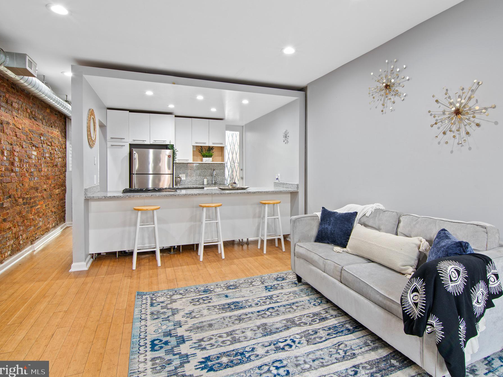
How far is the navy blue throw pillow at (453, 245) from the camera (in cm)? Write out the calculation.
Edges: (426, 260), (474, 251)
True size ≈ 31.5 cm
Size in pixels = √((474 − 426)² + (260 − 251)²) = 49 px
Focal length ≈ 300 px
Depth = focal length × true size ÷ size in pixels = 300 × 31.5 ÷ 49 = 192.9 cm
